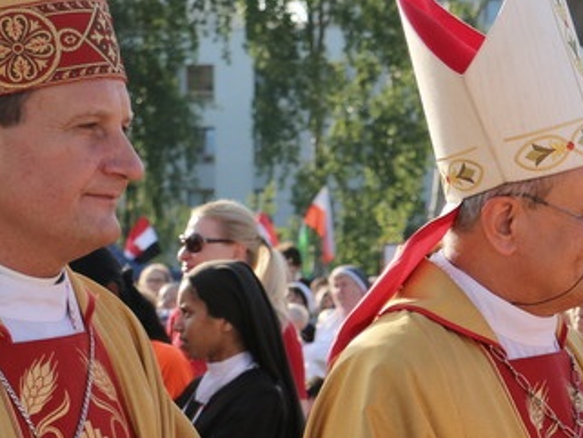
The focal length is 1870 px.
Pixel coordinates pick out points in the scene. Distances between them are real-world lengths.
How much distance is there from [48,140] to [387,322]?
3.84 feet

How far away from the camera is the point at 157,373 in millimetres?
3941

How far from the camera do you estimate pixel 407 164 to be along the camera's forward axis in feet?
113

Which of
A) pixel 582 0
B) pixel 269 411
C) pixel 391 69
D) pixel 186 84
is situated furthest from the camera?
pixel 186 84

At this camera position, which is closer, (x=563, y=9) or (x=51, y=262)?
(x=51, y=262)

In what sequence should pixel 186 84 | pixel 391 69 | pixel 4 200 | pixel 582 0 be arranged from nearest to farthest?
1. pixel 4 200
2. pixel 582 0
3. pixel 391 69
4. pixel 186 84

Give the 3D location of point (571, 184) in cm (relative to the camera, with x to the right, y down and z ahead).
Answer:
(68, -8, 454)

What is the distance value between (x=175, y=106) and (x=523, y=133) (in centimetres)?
2879

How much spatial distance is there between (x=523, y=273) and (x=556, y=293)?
0.09 metres

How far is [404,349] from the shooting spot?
427cm

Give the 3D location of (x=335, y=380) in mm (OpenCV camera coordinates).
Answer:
(100, 372, 4295)

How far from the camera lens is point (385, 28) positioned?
33828 mm

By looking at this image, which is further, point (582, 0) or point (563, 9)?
point (582, 0)

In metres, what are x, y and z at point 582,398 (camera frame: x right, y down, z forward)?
(0.72, 0.45, 4.62)

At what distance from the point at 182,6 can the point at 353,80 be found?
4.88 m

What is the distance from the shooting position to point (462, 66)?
15.3 ft

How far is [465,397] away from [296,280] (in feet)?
41.1

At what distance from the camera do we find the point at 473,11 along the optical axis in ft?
114

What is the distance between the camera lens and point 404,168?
114 feet

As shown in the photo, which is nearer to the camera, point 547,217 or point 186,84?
point 547,217

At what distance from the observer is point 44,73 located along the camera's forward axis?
11.8 ft

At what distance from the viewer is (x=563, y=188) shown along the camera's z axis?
453 centimetres

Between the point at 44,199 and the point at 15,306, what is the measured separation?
0.83 ft
